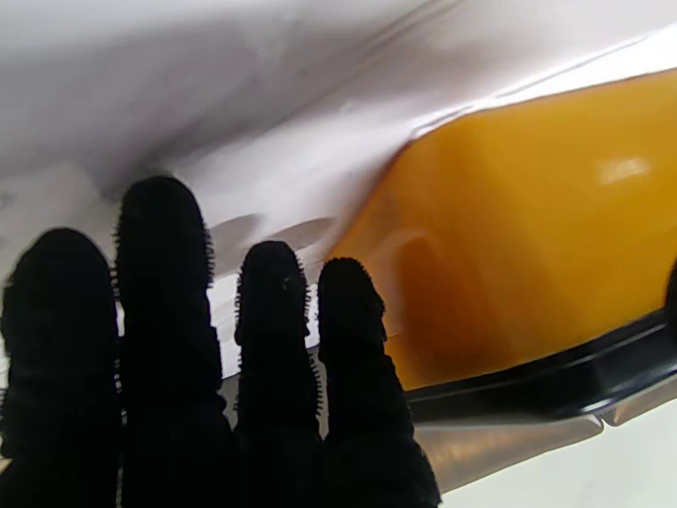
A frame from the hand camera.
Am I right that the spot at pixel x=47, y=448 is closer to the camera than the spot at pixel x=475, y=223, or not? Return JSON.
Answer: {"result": true}
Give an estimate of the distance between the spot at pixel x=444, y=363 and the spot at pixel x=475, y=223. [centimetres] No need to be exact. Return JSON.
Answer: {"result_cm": 4}
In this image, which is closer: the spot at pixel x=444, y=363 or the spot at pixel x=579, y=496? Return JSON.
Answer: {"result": "spot at pixel x=444, y=363"}
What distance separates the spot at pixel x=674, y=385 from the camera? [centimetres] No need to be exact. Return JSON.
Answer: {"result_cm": 58}
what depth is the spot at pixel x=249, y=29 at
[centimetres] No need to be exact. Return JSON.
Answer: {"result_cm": 7}
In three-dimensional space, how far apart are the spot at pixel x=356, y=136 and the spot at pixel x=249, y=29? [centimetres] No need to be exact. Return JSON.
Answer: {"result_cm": 5}
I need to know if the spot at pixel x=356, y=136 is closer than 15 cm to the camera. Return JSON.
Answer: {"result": true}
